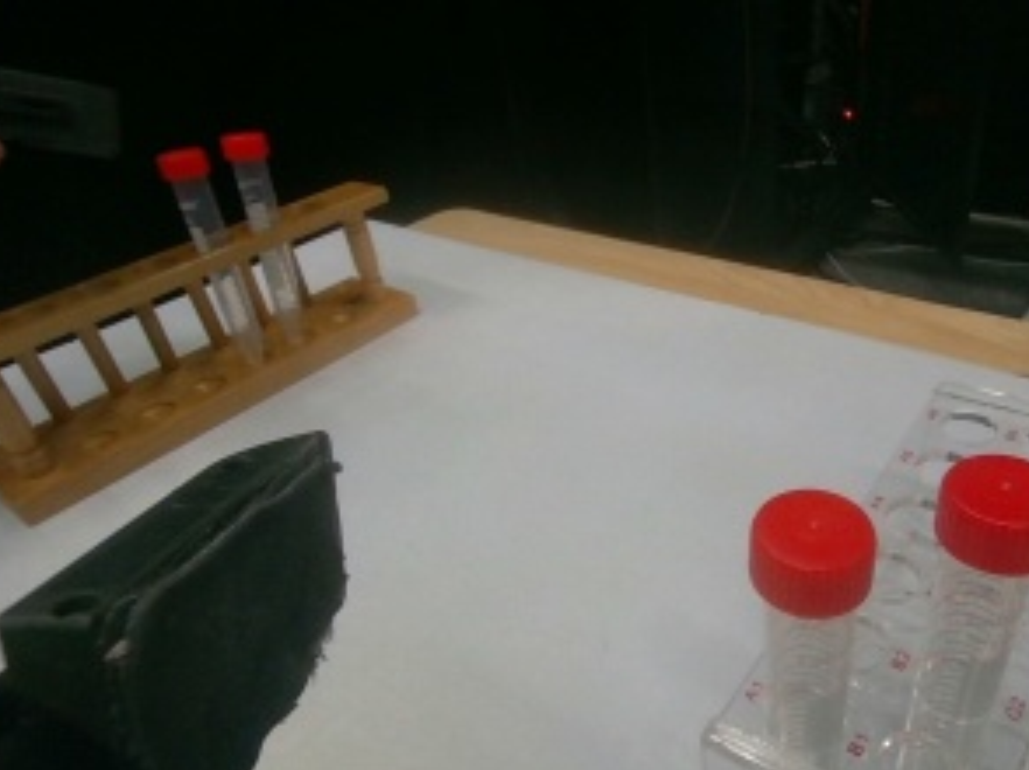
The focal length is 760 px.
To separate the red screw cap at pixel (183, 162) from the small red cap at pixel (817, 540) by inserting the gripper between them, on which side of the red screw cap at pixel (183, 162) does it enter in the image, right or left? right
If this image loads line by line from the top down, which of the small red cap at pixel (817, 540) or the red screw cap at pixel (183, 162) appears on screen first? the red screw cap
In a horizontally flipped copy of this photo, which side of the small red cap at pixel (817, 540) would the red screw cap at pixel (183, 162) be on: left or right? right
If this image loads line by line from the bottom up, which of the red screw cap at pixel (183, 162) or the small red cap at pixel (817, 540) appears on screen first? the small red cap
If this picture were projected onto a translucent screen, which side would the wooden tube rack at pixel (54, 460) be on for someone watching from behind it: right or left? right
